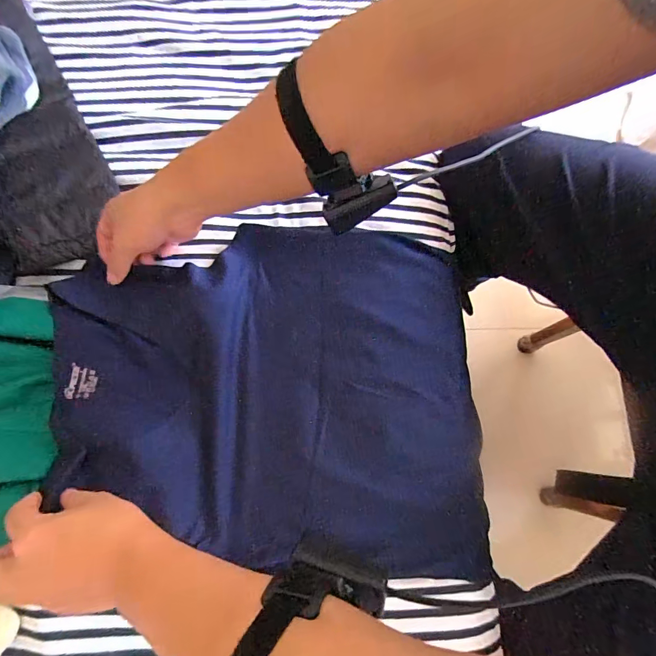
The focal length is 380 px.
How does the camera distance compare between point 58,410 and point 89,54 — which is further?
point 89,54

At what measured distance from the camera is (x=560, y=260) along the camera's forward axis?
1.561 ft

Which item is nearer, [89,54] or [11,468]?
[11,468]

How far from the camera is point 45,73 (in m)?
0.520

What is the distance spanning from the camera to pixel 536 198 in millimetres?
459

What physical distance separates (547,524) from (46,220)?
108.0 centimetres

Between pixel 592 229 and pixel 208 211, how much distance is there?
43.1 centimetres

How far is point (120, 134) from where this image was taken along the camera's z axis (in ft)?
1.680

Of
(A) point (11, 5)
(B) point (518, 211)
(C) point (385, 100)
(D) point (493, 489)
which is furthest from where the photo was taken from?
(D) point (493, 489)

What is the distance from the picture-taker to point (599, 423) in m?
0.880

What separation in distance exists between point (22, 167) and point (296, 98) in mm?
400

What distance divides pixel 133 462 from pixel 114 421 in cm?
4.7

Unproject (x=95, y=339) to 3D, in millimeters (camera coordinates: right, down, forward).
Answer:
(-254, 13, 418)

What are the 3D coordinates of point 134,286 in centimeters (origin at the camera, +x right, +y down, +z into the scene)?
(-22.2, -4.7, 44.3)

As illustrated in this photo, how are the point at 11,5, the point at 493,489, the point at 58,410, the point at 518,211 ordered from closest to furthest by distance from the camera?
the point at 58,410
the point at 518,211
the point at 11,5
the point at 493,489

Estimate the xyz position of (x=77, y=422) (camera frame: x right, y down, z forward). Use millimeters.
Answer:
(-253, 96, 383)

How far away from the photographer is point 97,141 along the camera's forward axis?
20.22 inches

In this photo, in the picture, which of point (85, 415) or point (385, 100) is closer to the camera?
point (385, 100)

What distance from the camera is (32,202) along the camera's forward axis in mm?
465

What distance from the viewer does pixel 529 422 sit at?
0.929m

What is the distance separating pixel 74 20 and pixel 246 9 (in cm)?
24.3

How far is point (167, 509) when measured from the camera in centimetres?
38.2

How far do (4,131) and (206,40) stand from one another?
29.2cm
